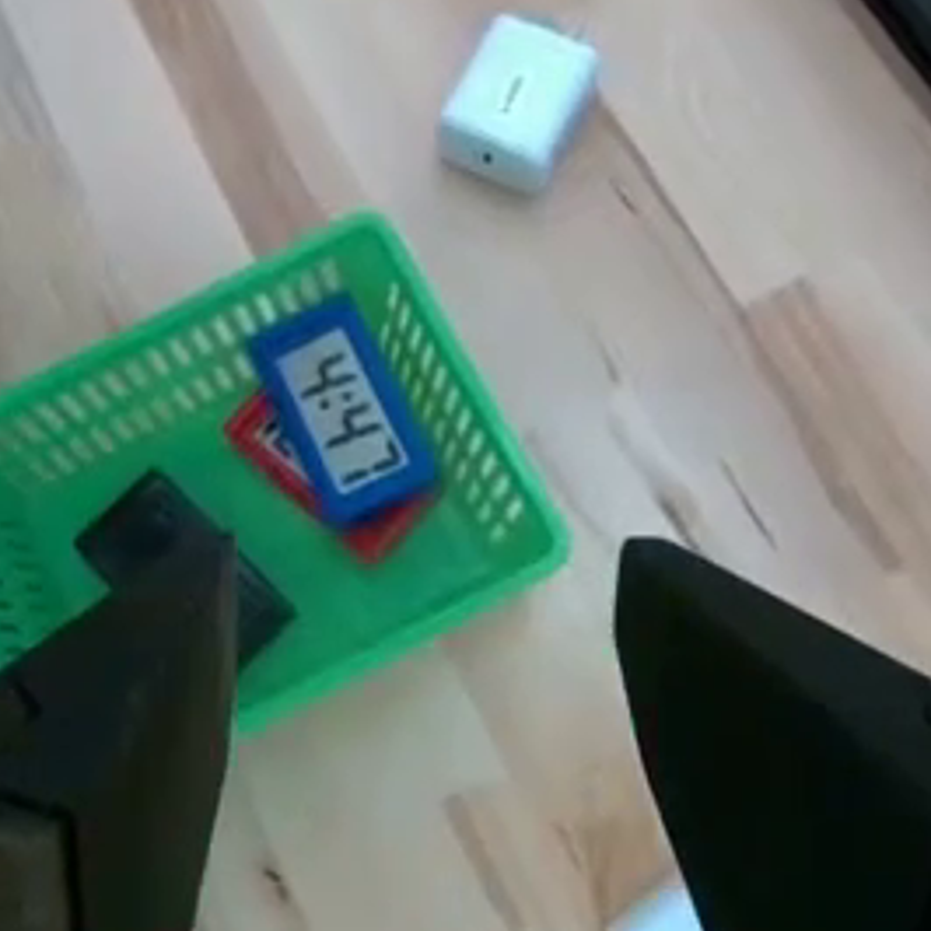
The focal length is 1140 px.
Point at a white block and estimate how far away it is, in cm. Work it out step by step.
Position in the image: (519, 99)
Edges: (482, 175), (553, 34)
Apparent span = √((553 − 482)² + (175 − 34)²) = 158 px
Real span ≈ 5.0 cm
Depth = focal length × real span ÷ apparent span = 1140 × 5.0 ÷ 158 = 36.1 cm
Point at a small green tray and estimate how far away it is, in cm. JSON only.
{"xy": [15, 470], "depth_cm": 34.6}
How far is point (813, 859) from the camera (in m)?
0.07
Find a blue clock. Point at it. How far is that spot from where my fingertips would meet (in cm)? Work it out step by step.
Where the fingertips would meet: pixel (436, 584), depth ≈ 10.9 cm
Blue clock: pixel (316, 362), depth ≈ 33.8 cm
Ahead = object depth − fingertip depth = 33.8 − 10.9 = 22.9 cm
Right of the fingertips ≈ -1.3 cm
Down from the fingertips ≈ -2.7 cm
Distance = √(ahead² + right² + down²) = √(22.9² + (-1.3)² + (-2.7)²) = 23.1 cm
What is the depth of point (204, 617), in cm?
8.7
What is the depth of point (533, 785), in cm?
32.6
